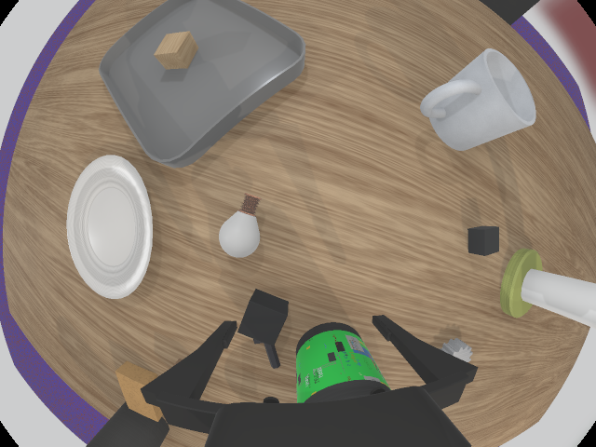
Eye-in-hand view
The image puts the bulb at (241,230) at a depth of 14.6 cm.
From the viewpoint of this photo, the block at (264,318) is 14.7 cm away.
The range from the camera to the hex key at (271,354) is 17.0 cm.
